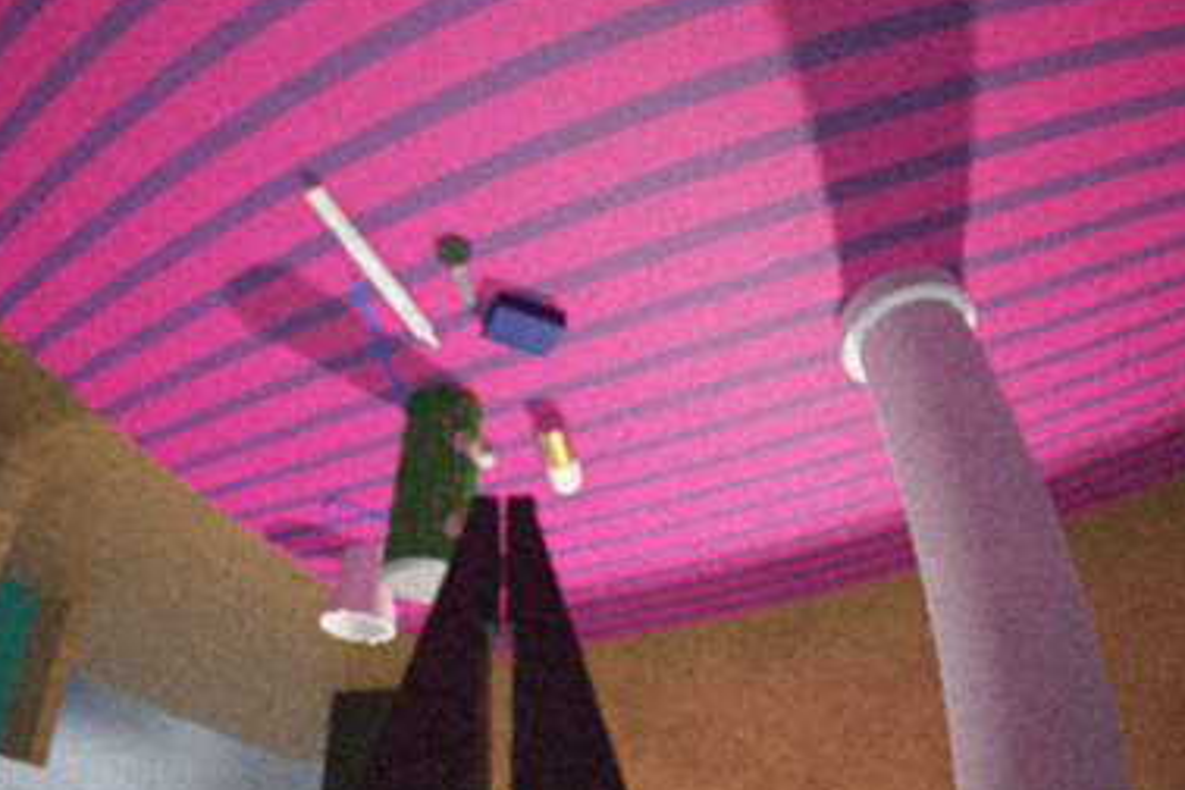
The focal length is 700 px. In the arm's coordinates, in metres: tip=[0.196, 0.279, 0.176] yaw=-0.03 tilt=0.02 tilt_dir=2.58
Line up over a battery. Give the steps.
Battery: pixel (559, 449)
Going straight down, the gripper lands at: (529, 62)
Error right in the picture ≈ 0.012 m
Error up in the picture ≈ -0.261 m
Picture right, in the arm's axes = (cos(yaw), sin(yaw)) = (cos(-0.03), sin(-0.03)) = (1.000, -0.030)
Picture up, in the arm's axes = (-sin(yaw), cos(yaw)) = (0.030, 1.000)
Move = error right · picture right + error up · picture up = 0.012 · (1.000, -0.030) + (-0.261) · (0.030, 1.000) = (0.004, -0.261) m
New position = tip + move = (0.196, 0.279) + (0.004, -0.261) = (0.200, 0.018) m
Length of the move = √(0.004² + (-0.261)²) = 0.261 m
Already lined up (within 0.02 m)? 0.261 ≥ 0.02, so no
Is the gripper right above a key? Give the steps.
Key: pixel (456, 261)
Going straight down, the gripper lands at: (529, 62)
Error right in the picture ≈ -0.044 m
Error up in the picture ≈ -0.112 m
Picture right, in the arm's axes = (cos(yaw), sin(yaw)) = (cos(-0.03), sin(-0.03)) = (1.000, -0.030)
Picture up, in the arm's axes = (-sin(yaw), cos(yaw)) = (0.030, 1.000)
Move = error right · picture right + error up · picture up = -0.044 · (1.000, -0.030) + (-0.112) · (0.030, 1.000) = (-0.047, -0.111) m
New position = tip + move = (0.196, 0.279) + (-0.047, -0.111) = (0.149, 0.168) m
Length of the move = √((-0.047)² + (-0.111)²) = 0.121 m
Lined up (within 0.02 m)? 0.121 ≥ 0.02, so no
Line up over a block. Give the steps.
Block: pixel (525, 324)
Going straight down, the gripper lands at: (529, 62)
Error right in the picture ≈ -0.008 m
Error up in the picture ≈ -0.149 m
Picture right, in the arm's axes = (cos(yaw), sin(yaw)) = (cos(-0.03), sin(-0.03)) = (1.000, -0.030)
Picture up, in the arm's axes = (-sin(yaw), cos(yaw)) = (0.030, 1.000)
Move = error right · picture right + error up · picture up = -0.008 · (1.000, -0.030) + (-0.149) · (0.030, 1.000) = (-0.012, -0.149) m
New position = tip + move = (0.196, 0.279) + (-0.012, -0.149) = (0.184, 0.130) m
Length of the move = √((-0.012)² + (-0.149)²) = 0.149 m
Already lined up (within 0.02 m)? 0.149 ≥ 0.02, so no
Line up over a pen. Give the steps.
Pen: pixel (371, 261)
Going straight down, the gripper lands at: (529, 62)
Error right in the picture ≈ -0.089 m
Error up in the picture ≈ -0.106 m
Picture right, in the arm's axes = (cos(yaw), sin(yaw)) = (cos(-0.03), sin(-0.03)) = (1.000, -0.030)
Picture up, in the arm's axes = (-sin(yaw), cos(yaw)) = (0.030, 1.000)
Move = error right · picture right + error up · picture up = -0.089 · (1.000, -0.030) + (-0.106) · (0.030, 1.000) = (-0.092, -0.103) m
New position = tip + move = (0.196, 0.279) + (-0.092, -0.103) = (0.104, 0.176) m
Length of the move = √((-0.092)² + (-0.103)²) = 0.138 m
Already lined up (within 0.02 m)? 0.138 ≥ 0.02, so no
